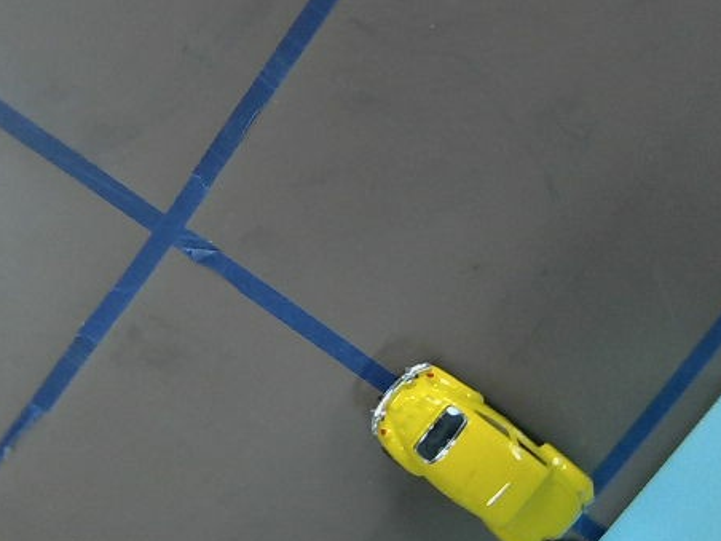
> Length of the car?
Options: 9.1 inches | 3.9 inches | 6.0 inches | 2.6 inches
3.9 inches
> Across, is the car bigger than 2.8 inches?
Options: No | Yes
No
